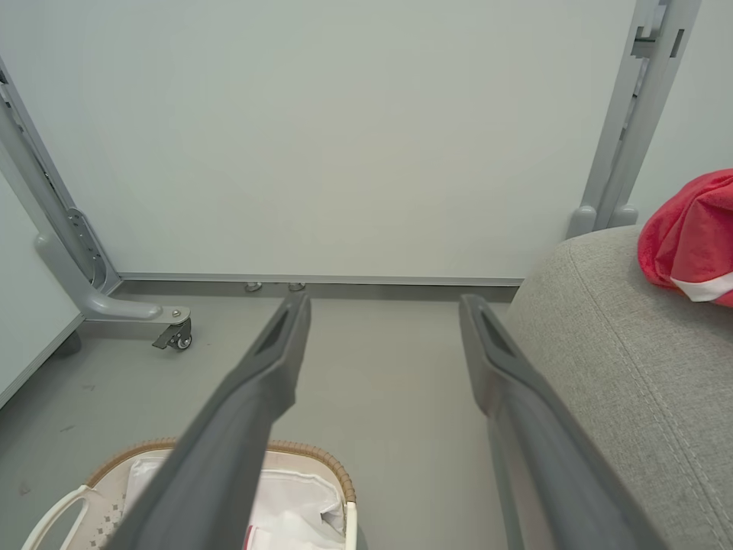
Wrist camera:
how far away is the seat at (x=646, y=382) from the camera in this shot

247 mm

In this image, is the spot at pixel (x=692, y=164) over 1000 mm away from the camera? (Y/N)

N

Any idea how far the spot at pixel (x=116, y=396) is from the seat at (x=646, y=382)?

782 mm

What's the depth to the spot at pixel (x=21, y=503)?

523 mm

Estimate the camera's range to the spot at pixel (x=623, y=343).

274 mm

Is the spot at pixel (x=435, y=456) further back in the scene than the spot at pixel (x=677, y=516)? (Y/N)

Y

